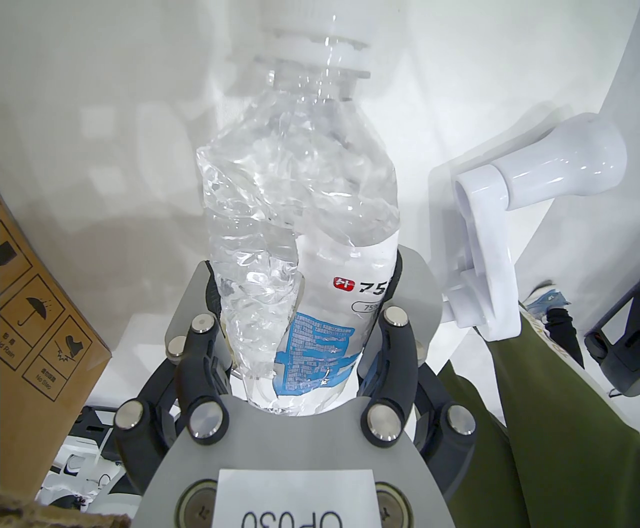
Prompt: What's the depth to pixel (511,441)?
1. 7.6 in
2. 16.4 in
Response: 2

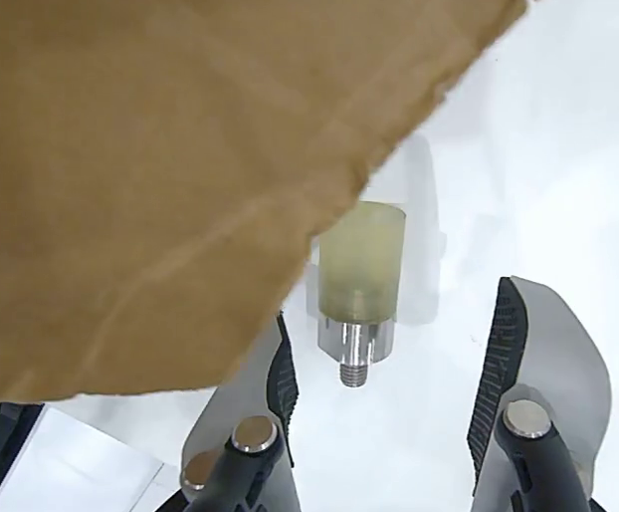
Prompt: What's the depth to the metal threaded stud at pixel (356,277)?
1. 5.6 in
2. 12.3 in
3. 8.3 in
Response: 1

